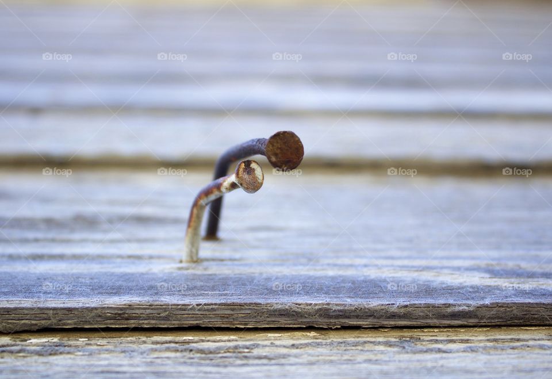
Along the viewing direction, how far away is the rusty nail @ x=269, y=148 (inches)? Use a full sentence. From the viewpoint of this photo, the rusty nail @ x=269, y=148 is 7.2 inches away.
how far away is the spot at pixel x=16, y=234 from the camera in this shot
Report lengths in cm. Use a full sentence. From where the picture was taken, the spot at pixel x=16, y=234 is about 24.5 centimetres away.
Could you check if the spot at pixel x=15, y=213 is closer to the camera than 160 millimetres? no
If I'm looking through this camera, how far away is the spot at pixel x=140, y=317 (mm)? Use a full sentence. The estimated depth of the spot at pixel x=140, y=317 from the camera is 192 millimetres.
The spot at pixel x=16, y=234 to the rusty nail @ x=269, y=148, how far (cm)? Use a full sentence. Going straight from the spot at pixel x=16, y=234 to the rusty nail @ x=269, y=148 covers 10.4 centimetres.
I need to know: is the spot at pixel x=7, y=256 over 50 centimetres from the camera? no
